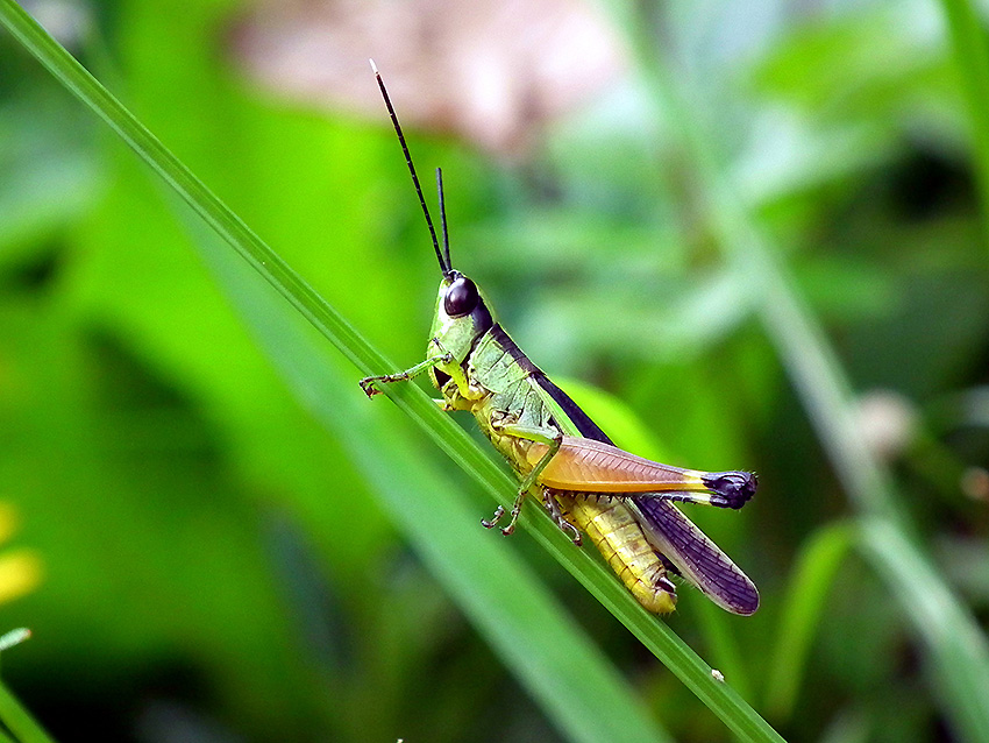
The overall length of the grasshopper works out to 4.2cm.
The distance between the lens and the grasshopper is 9.6cm.
